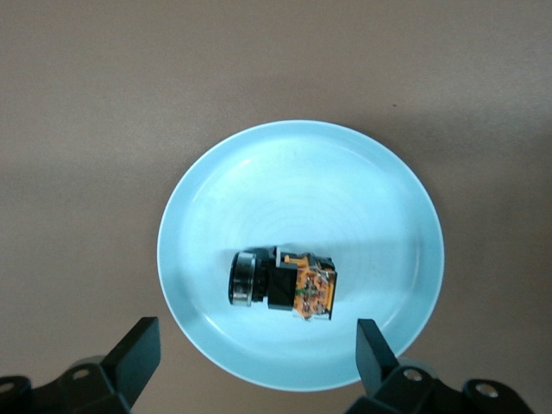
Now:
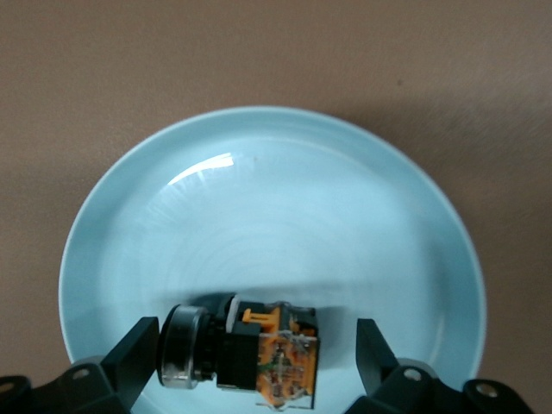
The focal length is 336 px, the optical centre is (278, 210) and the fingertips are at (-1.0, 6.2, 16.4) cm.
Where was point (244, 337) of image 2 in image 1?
[288, 270]
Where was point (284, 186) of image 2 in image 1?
[313, 172]
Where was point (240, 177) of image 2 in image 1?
[283, 165]
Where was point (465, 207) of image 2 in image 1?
[435, 190]
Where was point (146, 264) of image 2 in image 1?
[213, 224]
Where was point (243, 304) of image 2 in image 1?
[282, 253]
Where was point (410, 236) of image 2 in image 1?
[399, 210]
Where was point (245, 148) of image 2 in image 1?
[288, 146]
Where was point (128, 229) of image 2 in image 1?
[202, 200]
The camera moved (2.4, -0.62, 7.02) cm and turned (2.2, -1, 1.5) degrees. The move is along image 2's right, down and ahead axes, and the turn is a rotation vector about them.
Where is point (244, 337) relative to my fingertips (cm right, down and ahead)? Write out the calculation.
Match in image 1: (288, 270)
Lens distortion: small
Corrected for the turn = (288, 270) rotated by (-2.2, 1, -1.5) degrees = (296, 283)
Parallax in y = 283 - 337 = -54 px
Pixels from centre = 283 - 210 = 73 px
Depth = (focal length · move down - pixels from centre · move ahead) / parallax = (336 · (-0.62) - 73 · 7.02) / (-54) = (-208.32 - 512.46) / (-54) = -720.78 / (-54) = 13.3 cm
Right of the camera = (x - centre x) · depth / focal length = (244 - 278) · 13.3 / 336 = -1.3 cm
Down from the camera = (y - centre y) · depth / focal length = (337 - 210) · 13.3 / 336 = 5.0 cm
From the fingertips = (right, down, depth) - fingertips = (-1.3, 5.0, 13.3) - (-1.0, 6.2, 16.4) = (-0.3, -1.2, -3.1) cm
Is that point where the fingertips would close? maybe
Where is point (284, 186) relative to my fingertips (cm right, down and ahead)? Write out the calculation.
Match in image 1: (313, 172)
Lens distortion: small
Corrected for the turn = (313, 172) rotated by (-2.2, 1, -1.5) degrees = (318, 184)
Parallax in x = 318 - 284 = 34 px
Pixels from centre = 318 - 278 = 40 px
Depth = (focal length · move right - pixels from centre · move ahead) / parallax = (336 · 2.4 - 40 · 7.02) / 34 = (806.4 - 280.8) / 34 = 525.6 / 34 = 15.5 cm
Right of the camera = (x - centre x) · depth / focal length = (284 - 278) · 15.5 / 336 = 0.3 cm
Down from the camera = (y - centre y) · depth / focal length = (186 - 210) · 15.5 / 336 = -1.1 cm
From the fingertips = (right, down, depth) - fingertips = (0.3, -1.1, 15.5) - (-1.0, 6.2, 16.4) = (1.3, -7.3, -0.9) cm
Is that point where the fingertips would close? no
